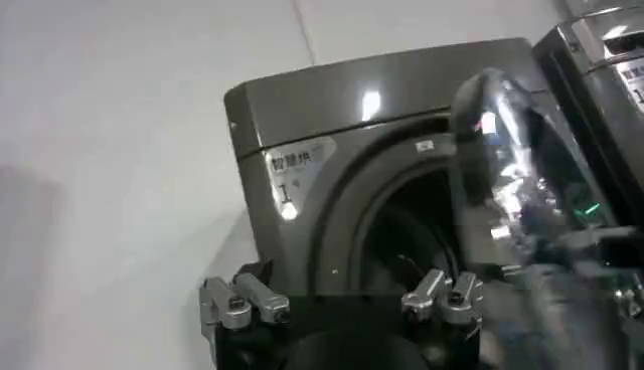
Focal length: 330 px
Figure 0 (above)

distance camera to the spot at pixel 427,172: 574 millimetres
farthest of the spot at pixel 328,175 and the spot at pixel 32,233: The spot at pixel 32,233
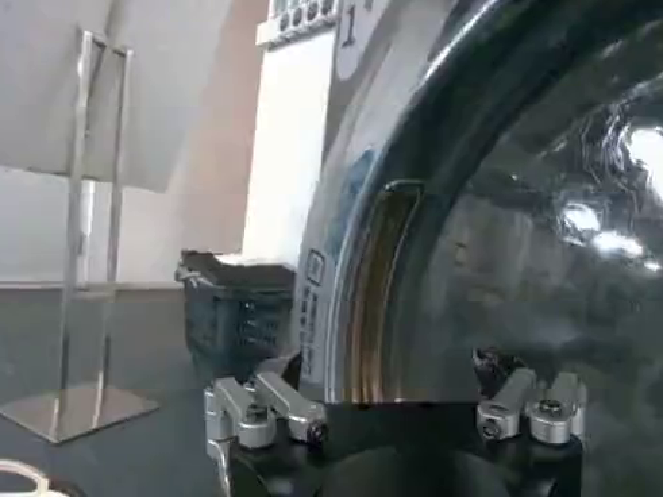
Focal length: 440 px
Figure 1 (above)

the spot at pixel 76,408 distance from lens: 1243 millimetres
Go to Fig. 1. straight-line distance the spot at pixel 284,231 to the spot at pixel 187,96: 560 millimetres
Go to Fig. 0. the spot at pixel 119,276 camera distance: 1064 millimetres
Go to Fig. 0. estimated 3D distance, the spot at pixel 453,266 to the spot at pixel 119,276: 1021 millimetres
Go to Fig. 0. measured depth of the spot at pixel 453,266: 562 millimetres
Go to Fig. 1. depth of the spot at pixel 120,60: 1168 millimetres
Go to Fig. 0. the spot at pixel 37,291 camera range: 1018 millimetres
